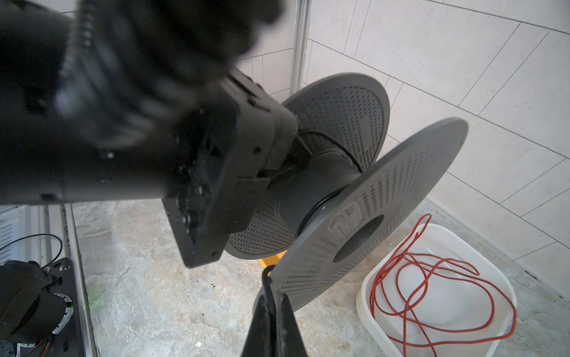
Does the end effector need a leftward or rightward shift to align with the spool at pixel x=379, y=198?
right
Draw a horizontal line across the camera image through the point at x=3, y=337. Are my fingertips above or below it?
above
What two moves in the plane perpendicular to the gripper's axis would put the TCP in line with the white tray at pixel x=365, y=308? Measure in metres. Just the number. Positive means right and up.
[+0.140, -0.196]
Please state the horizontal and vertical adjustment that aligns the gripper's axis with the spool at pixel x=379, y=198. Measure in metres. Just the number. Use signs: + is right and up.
[+0.061, +0.034]
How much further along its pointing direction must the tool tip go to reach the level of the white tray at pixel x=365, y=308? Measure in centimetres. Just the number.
13.3
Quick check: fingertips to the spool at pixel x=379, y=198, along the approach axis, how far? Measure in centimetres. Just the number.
3.7
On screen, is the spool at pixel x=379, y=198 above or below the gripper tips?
above
